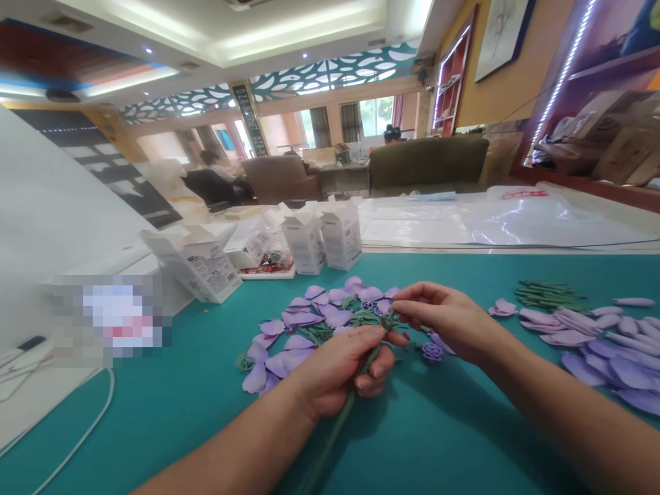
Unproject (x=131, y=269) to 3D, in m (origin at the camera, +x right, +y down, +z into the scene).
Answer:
(-0.426, 0.062, 0.468)

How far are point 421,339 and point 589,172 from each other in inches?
40.74

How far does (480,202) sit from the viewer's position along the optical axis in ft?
2.909

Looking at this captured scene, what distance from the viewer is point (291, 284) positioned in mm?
510

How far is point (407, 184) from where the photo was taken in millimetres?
1630

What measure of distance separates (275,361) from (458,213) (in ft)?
2.896

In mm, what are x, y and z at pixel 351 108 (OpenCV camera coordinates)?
(521, -4464, 5238)

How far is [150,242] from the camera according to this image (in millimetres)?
387

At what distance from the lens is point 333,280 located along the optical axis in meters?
0.502

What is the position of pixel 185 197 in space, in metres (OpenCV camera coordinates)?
(-0.648, -0.297, 0.980)

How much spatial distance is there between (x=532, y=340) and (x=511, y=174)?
1.447 metres

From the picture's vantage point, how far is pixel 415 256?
0.554m

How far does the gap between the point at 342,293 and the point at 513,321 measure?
0.294 metres

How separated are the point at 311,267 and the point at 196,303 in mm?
281

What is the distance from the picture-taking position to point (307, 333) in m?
0.367

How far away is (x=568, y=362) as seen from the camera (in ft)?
0.891

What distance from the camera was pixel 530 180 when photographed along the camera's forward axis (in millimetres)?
1097
